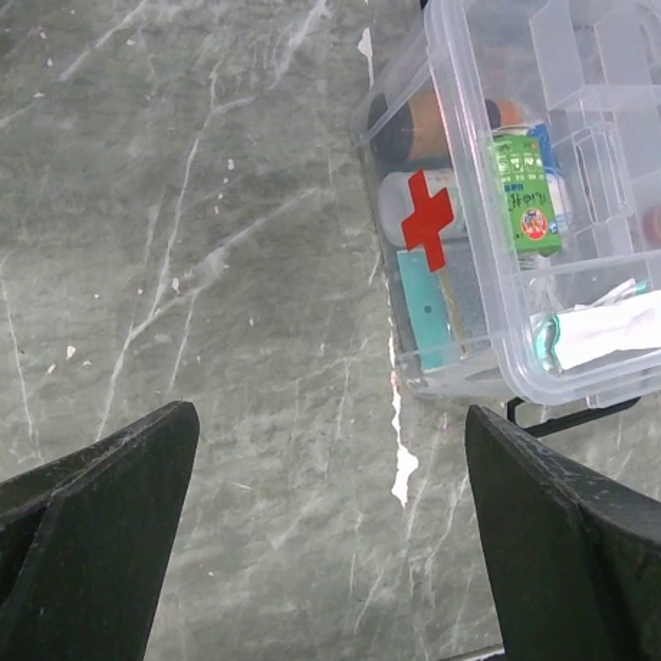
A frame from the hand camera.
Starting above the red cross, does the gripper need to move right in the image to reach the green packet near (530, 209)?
Yes.

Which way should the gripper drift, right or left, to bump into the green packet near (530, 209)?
Right.

